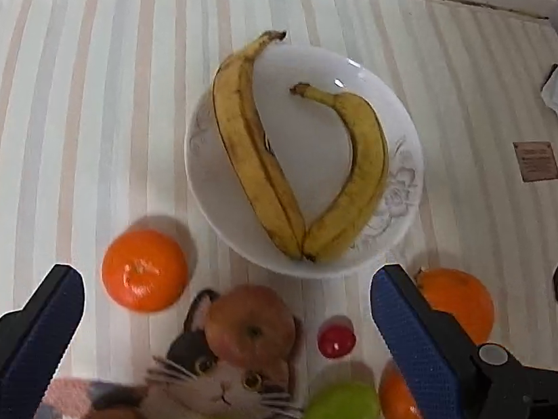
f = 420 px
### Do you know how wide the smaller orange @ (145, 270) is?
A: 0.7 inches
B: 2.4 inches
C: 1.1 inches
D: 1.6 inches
B

